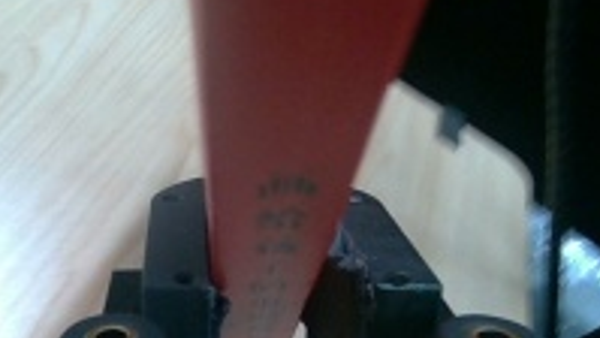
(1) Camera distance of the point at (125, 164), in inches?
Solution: It's about 13.7 inches away.
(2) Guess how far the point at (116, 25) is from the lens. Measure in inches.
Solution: It's about 16.7 inches away.
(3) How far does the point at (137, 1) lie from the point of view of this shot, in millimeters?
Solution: Around 456 millimeters.
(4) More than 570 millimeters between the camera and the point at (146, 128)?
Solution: no
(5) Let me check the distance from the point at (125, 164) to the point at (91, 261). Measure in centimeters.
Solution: Roughly 7.0 centimeters in a straight line.
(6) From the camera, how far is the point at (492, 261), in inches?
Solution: 18.5 inches, roughly.
